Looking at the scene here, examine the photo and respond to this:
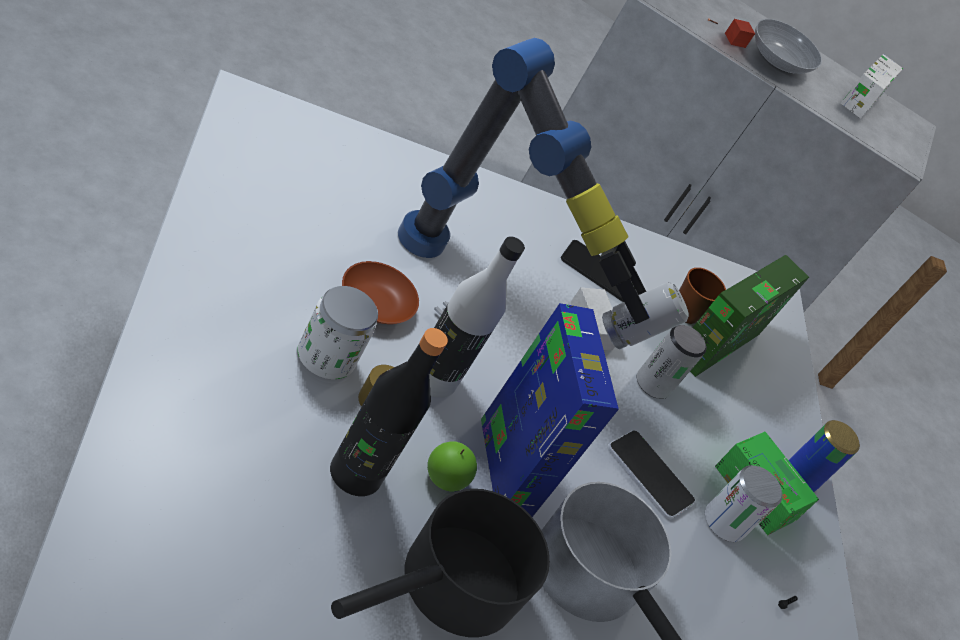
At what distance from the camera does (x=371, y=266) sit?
1.946 metres

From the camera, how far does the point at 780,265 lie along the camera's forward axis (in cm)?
214.4

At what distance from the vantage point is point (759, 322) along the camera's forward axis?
2.153 metres

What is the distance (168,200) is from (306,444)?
157.6 cm

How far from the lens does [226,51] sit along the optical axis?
3.574m

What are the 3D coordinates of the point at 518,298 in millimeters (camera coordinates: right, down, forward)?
(64, -36, 2067)

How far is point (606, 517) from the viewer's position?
1.793 m

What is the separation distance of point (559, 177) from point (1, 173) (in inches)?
67.32

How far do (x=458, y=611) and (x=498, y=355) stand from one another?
1.678 ft

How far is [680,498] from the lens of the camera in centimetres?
190.6

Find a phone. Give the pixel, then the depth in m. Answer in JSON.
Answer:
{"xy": [651, 474], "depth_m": 1.914}

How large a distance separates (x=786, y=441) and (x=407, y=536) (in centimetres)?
76.4

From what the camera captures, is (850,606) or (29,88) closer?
(850,606)

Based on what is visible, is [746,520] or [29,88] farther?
[29,88]

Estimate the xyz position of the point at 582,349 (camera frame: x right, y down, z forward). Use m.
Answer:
(0.135, 0.039, 1.630)

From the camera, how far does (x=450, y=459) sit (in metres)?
1.703

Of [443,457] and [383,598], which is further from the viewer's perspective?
[443,457]

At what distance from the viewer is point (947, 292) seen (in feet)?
14.115
